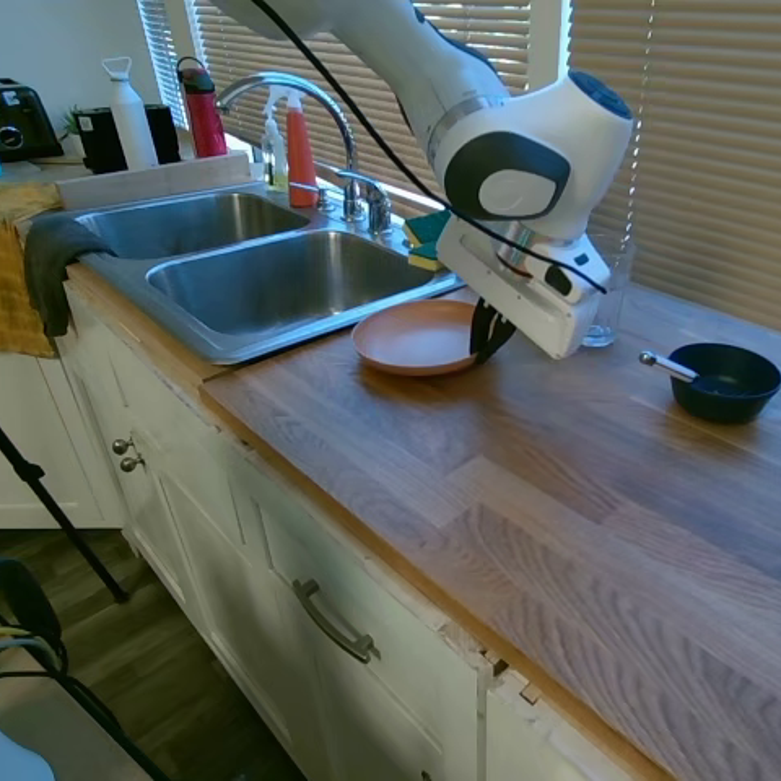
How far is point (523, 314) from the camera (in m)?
0.683
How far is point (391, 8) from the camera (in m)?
0.501
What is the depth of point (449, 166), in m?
0.516
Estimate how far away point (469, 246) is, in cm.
69.6
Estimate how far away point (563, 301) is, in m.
0.632
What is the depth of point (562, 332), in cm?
65.9
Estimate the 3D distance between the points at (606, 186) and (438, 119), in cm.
16.0
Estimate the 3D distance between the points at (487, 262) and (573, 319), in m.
0.120
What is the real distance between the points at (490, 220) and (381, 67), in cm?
15.7
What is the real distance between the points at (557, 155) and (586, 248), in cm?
13.3
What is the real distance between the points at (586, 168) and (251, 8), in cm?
29.0
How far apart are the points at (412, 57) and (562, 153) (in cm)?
15.3
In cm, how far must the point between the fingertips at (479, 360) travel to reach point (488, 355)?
3.1
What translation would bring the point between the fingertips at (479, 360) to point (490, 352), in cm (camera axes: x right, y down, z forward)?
1.4, -0.8, -3.5
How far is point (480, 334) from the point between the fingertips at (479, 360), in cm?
4.7
